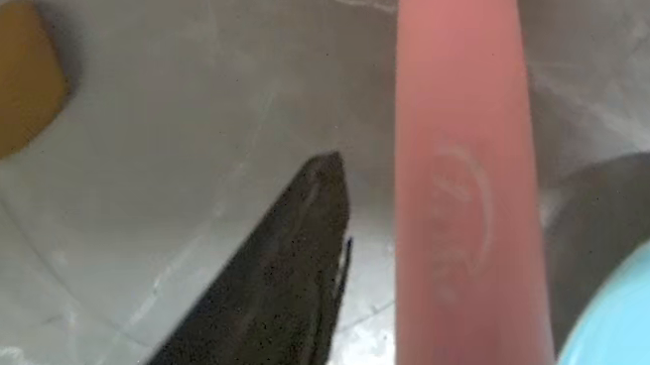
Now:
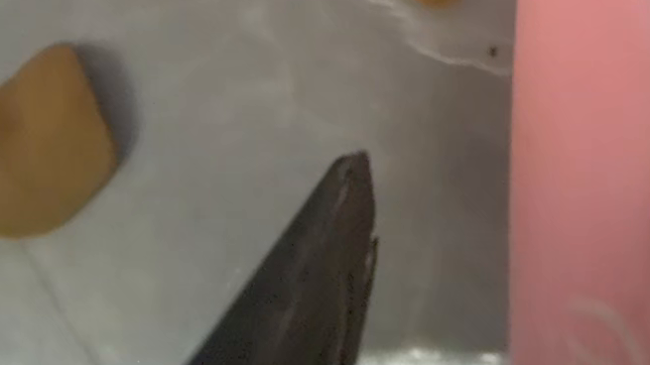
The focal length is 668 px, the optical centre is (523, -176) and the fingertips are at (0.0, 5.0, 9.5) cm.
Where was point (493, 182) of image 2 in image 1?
[383, 100]
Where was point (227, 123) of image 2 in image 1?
[162, 59]
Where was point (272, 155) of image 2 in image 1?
[201, 84]
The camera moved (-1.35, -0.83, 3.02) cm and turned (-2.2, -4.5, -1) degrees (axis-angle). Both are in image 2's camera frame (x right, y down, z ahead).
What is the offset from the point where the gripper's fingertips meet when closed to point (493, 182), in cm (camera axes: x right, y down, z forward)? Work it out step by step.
In image 1: (383, 100)
Lens distortion: small
Without the rotation = (383, 100) rotated by (2.2, 4.5, 1) degrees = (434, 65)
Parallax in y = 65 - 182 = -117 px
Pixels from centre = 65 - (-176) = 241 px
Depth = (focal length · move down - pixels from centre · move ahead) / parallax = (668 · (-0.83) - 241 · 3.02) / (-117) = (-554.44 - 727.82) / (-117) = -1282.26 / (-117) = 11.0 cm
Right of the camera ≈ -0.5 cm
Down from the camera ≈ 5.6 cm
Offset = (right, down, depth) - fingertips = (-0.5, 5.6, 11.0) - (0.0, 5.0, 9.5) = (-0.5, 0.6, 1.5) cm
Is that point where the fingertips would close? maybe
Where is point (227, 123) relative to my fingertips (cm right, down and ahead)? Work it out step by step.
In image 1: (162, 59)
Lens distortion: small
Without the rotation = (162, 59) rotated by (2.2, 4.5, 1) degrees = (227, 17)
Parallax in y = 17 - 123 = -106 px
Pixels from centre = 17 - (-176) = 193 px
Depth = (focal length · move down - pixels from centre · move ahead) / parallax = (668 · (-0.83) - 193 · 3.02) / (-106) = (-554.44 - 582.86) / (-106) = -1137.3 / (-106) = 10.7 cm
Right of the camera ≈ -4.8 cm
Down from the camera ≈ 4.5 cm
Offset = (right, down, depth) - fingertips = (-4.8, 4.5, 10.7) - (0.0, 5.0, 9.5) = (-4.8, -0.5, 1.2) cm
Is that point where the fingertips would close? maybe
